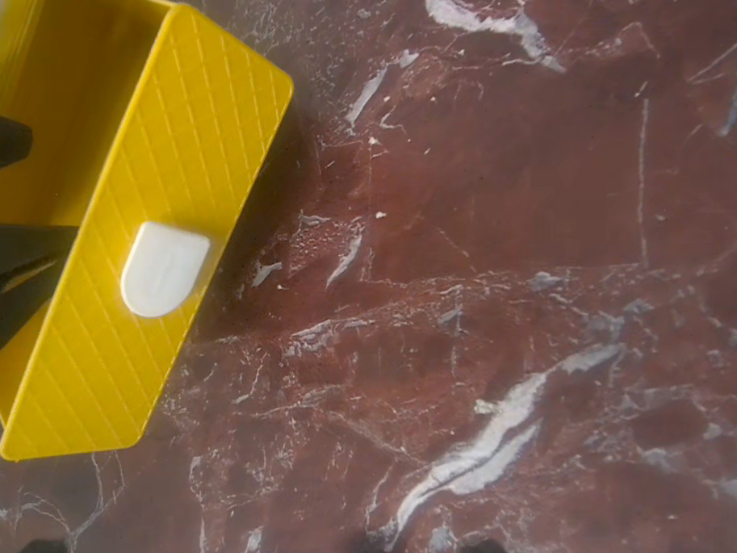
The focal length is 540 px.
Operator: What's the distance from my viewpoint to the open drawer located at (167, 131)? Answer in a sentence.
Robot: In this image, the depth of the open drawer located at (167, 131) is roughly 19.5cm.
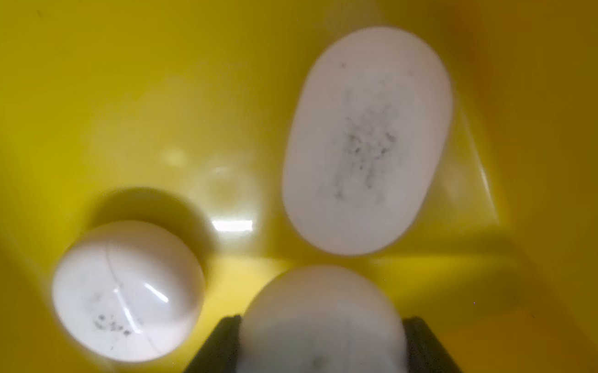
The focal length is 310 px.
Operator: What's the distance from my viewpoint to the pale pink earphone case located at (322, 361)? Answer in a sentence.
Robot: In this image, the depth of the pale pink earphone case located at (322, 361) is roughly 8.6cm.
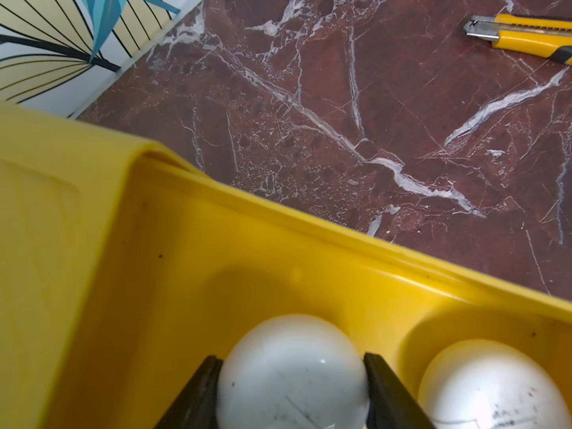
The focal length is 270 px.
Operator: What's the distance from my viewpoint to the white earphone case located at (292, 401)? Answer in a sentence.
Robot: In this image, the depth of the white earphone case located at (292, 401) is roughly 7.5cm.
